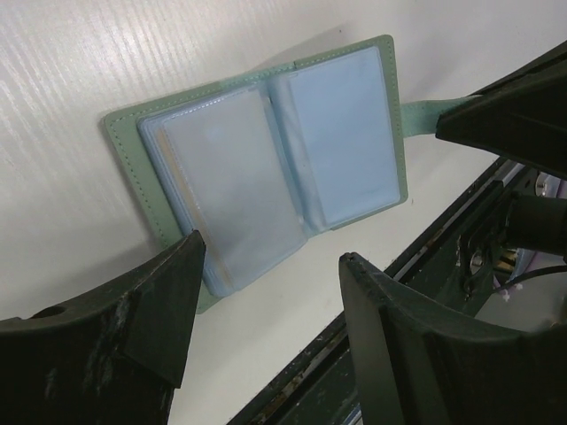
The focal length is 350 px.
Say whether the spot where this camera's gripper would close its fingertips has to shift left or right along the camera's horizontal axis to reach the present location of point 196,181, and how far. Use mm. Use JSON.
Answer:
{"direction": "left", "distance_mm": 37}

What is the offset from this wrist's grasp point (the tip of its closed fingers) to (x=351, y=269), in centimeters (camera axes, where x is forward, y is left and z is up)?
(-2.4, -3.0, 0.0)

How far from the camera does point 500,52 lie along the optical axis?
35.2 centimetres

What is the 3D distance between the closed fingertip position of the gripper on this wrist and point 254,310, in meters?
0.070

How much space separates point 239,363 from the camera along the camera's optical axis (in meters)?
0.207

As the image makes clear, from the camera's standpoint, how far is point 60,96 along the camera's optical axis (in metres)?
0.133

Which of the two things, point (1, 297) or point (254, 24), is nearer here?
point (1, 297)

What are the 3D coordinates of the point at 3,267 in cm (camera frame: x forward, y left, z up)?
(13.0, 10.7, -1.9)

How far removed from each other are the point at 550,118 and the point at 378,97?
84 mm

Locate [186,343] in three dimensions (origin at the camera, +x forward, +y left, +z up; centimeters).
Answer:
(12.7, 3.7, -4.7)

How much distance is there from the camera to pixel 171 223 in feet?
0.546

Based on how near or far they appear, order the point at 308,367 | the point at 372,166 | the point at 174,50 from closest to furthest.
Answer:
the point at 174,50 → the point at 372,166 → the point at 308,367

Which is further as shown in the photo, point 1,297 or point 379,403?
point 1,297

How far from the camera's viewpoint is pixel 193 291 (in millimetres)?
137

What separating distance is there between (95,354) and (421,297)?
0.079 m

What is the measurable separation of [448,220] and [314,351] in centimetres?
19.3

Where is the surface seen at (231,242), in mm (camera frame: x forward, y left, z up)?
(181, 28, -13)

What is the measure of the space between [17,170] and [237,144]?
91 mm

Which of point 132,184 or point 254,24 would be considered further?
point 254,24

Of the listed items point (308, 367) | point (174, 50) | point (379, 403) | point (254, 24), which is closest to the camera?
point (379, 403)

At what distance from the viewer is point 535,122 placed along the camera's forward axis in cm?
17.3

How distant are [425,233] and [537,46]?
290 millimetres

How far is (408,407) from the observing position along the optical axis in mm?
72

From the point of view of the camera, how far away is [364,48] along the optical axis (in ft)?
0.609

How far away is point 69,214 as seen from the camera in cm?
14.1

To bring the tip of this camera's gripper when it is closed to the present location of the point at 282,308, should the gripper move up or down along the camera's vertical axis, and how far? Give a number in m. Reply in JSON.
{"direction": "down", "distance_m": 0.040}

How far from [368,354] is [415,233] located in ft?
0.729
